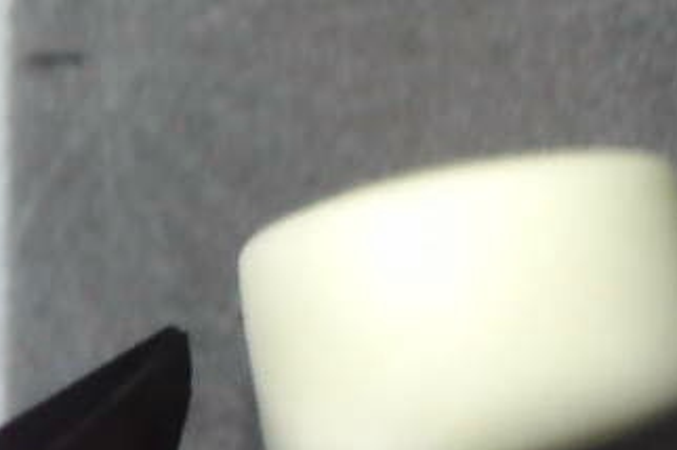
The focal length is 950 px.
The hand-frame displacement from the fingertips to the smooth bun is 0.0 cm to the right, 1.0 cm up and 0.6 cm back.
